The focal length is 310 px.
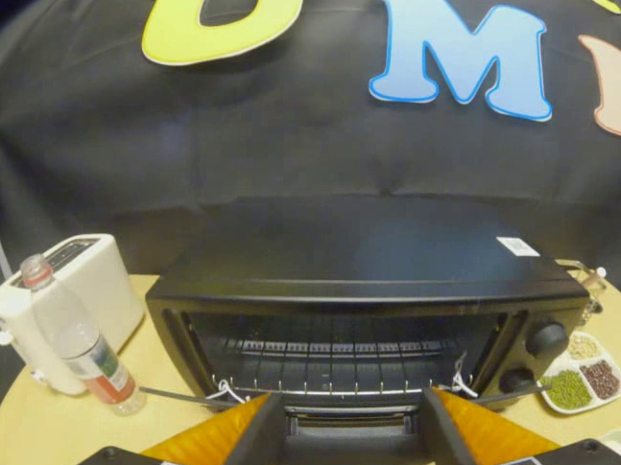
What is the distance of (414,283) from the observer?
19.0 centimetres

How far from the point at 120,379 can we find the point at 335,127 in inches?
18.86

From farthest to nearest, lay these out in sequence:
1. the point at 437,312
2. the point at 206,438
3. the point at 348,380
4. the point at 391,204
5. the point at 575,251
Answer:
the point at 575,251
the point at 391,204
the point at 348,380
the point at 437,312
the point at 206,438

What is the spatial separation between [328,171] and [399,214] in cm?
18.4

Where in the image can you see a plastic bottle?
[80, 338]

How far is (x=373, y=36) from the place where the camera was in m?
0.39

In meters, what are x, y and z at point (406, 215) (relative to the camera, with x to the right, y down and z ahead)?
(0.105, -0.023, 0.327)

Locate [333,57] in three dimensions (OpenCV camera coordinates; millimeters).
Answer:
(26, -312, 405)

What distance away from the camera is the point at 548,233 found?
0.49m

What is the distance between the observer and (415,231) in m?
0.28

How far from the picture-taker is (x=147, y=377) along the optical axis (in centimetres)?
33.2

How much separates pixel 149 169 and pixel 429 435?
56.2cm

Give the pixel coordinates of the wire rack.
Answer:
(335, 362)

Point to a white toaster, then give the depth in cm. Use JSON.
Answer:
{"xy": [85, 295], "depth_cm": 32.4}

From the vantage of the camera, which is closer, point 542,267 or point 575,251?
point 542,267

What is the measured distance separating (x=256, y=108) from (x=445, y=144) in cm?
30.5

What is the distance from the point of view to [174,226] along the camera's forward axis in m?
0.53

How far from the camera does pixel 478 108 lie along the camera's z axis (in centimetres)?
41.3

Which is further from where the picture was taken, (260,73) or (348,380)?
(260,73)

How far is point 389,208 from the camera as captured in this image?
1.157ft
